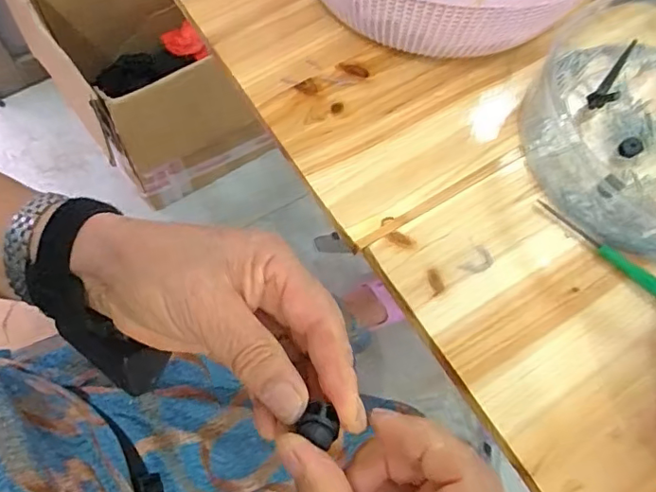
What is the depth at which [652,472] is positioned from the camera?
31.8 centimetres

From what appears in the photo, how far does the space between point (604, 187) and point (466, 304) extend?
0.129m

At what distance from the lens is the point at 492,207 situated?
38.3 centimetres

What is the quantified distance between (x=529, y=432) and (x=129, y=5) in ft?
4.046

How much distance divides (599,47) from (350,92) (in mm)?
205

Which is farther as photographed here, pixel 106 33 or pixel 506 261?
pixel 106 33

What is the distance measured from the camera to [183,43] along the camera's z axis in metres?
1.267

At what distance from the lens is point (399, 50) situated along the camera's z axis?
43.1 centimetres

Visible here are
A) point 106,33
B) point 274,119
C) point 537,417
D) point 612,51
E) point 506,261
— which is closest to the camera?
point 537,417

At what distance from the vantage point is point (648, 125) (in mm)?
405

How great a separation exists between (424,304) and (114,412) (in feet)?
0.882

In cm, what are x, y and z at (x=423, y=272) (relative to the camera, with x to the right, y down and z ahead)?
(6.2, 1.8, 35.8)

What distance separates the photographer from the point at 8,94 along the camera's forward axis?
50.66 inches

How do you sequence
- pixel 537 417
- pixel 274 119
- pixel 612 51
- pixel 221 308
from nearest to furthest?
pixel 221 308 → pixel 537 417 → pixel 274 119 → pixel 612 51

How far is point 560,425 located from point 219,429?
0.981 ft

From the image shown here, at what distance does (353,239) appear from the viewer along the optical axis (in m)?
0.366

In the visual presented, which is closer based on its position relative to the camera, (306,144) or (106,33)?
(306,144)

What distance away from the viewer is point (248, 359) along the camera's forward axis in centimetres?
21.6

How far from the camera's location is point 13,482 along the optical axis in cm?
22.4

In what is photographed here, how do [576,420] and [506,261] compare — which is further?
[506,261]

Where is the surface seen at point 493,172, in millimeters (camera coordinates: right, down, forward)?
(118, -53, 396)

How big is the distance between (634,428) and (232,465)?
32.0cm

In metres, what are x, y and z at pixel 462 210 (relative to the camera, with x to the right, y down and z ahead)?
(0.093, -0.025, 0.382)
